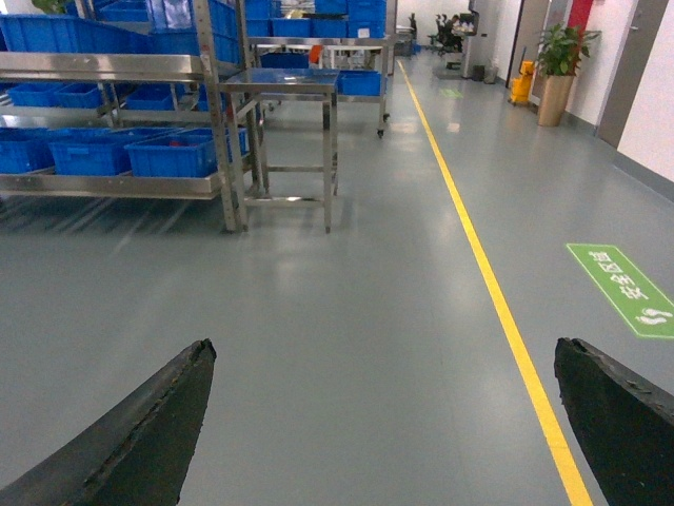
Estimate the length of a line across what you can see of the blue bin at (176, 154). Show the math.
Actual size: about 40.5 cm
Endpoints: (129, 154), (215, 154)
Size in pixels = 215 - 129 = 86 px
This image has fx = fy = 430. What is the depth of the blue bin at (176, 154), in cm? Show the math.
Depth = focal length * actual size / size in pixels = 430 * 40.5 / 86 = 202.5 cm
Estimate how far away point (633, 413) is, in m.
0.077
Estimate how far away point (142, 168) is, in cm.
206.7
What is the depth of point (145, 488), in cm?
7.3
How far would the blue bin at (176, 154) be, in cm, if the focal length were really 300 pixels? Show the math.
Depth = focal length * actual size / size in pixels = 300 * 40.5 / 86 = 141.3 cm
